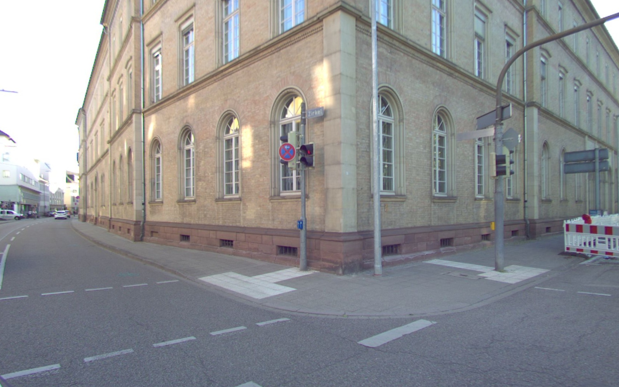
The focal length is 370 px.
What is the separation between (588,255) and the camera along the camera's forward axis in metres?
11.8

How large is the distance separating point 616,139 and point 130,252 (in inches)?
1491

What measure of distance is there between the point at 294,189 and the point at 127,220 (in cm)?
1280

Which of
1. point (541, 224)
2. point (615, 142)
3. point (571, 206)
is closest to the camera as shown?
point (541, 224)

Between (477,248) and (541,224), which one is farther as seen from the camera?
(541,224)

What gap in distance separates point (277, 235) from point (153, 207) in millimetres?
8890

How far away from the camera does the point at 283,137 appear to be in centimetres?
1049

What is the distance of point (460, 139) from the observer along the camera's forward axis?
1039 cm

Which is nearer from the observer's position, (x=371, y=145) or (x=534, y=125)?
(x=371, y=145)

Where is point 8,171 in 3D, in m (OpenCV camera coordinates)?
(-56.93, -4.08, 69.15)

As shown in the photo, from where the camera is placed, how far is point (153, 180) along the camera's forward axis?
16.9 meters

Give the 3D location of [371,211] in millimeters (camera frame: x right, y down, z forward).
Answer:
(1515, 423, 9235)

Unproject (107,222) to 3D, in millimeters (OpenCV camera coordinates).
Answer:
(-15708, 2139, 28482)

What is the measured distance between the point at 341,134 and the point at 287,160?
2.61 meters

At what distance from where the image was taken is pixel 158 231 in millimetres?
15810

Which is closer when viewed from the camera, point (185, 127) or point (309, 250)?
point (309, 250)

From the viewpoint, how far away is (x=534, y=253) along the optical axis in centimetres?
1308

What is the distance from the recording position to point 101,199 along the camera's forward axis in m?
32.6

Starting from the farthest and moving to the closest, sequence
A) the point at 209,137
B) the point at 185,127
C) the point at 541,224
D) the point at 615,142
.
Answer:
the point at 615,142 → the point at 541,224 → the point at 185,127 → the point at 209,137

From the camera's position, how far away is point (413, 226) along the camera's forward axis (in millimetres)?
10551

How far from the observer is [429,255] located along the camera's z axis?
10.8 metres

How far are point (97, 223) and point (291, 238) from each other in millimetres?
34394

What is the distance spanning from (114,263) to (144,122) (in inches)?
313
